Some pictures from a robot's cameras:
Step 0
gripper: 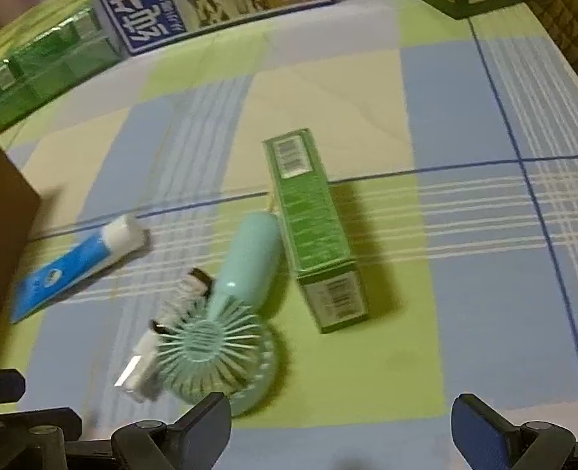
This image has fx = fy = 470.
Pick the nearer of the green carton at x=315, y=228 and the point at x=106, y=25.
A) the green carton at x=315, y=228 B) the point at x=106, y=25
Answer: A
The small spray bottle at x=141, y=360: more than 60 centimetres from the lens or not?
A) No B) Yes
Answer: A
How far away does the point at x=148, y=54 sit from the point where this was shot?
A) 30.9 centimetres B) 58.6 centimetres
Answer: B
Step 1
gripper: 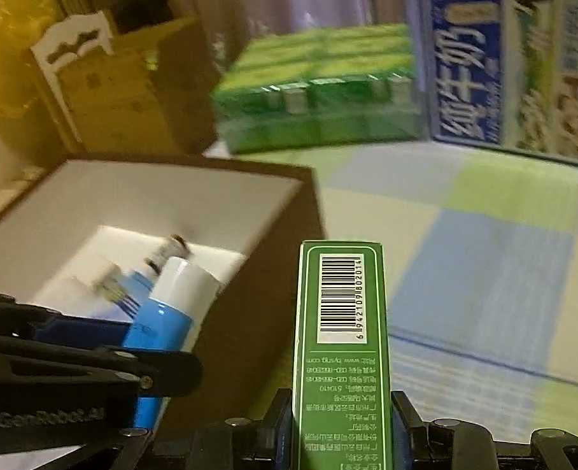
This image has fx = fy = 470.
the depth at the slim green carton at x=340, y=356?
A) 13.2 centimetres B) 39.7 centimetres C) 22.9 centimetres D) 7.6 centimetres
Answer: A
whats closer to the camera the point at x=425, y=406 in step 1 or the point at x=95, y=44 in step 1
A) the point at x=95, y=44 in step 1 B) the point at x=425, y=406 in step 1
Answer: B
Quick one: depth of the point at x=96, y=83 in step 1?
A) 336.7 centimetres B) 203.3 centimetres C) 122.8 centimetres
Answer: C
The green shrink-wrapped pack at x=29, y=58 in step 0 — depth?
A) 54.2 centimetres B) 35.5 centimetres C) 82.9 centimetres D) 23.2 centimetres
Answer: A
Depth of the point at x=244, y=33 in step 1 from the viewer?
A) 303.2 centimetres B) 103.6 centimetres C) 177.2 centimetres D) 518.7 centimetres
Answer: C
